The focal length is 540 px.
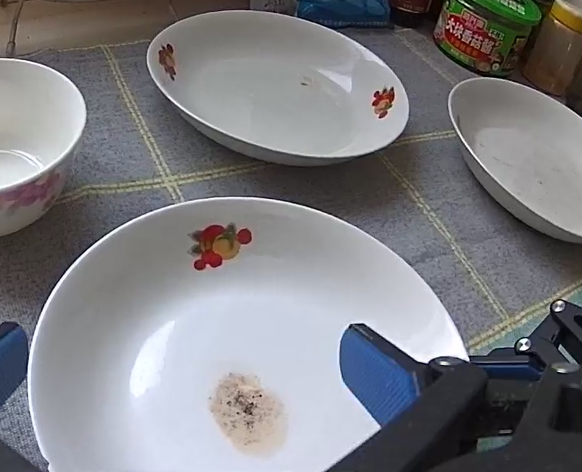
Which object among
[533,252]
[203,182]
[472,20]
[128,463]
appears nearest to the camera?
[128,463]

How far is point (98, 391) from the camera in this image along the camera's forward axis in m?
0.203

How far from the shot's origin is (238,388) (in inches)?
9.07

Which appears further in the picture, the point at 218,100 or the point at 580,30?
the point at 580,30

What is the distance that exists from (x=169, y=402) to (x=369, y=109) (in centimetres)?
26.5

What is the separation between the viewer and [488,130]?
43.3cm

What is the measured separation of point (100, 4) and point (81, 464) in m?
0.424

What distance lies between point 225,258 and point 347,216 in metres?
0.095

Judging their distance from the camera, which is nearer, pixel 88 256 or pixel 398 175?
pixel 88 256

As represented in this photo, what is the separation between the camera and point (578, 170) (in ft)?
1.403

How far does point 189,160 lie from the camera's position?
0.330 meters

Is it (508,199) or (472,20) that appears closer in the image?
(508,199)

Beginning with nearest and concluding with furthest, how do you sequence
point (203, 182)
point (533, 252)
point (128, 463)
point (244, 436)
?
point (128, 463) < point (244, 436) < point (203, 182) < point (533, 252)

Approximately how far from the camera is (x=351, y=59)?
1.368 ft

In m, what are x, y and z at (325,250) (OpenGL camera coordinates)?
(0.018, -0.007, -0.274)

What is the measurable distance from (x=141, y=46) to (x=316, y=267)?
0.834ft

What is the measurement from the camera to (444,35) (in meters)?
0.530

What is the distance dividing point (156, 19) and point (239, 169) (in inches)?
8.31

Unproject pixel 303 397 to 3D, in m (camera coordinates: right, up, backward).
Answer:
(0.007, -0.072, -0.236)

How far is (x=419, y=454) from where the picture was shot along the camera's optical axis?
2.86 inches

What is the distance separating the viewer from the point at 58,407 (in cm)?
18.1

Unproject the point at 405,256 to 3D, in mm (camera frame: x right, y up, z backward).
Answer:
(69, -12, -318)

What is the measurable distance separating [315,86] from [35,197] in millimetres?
249
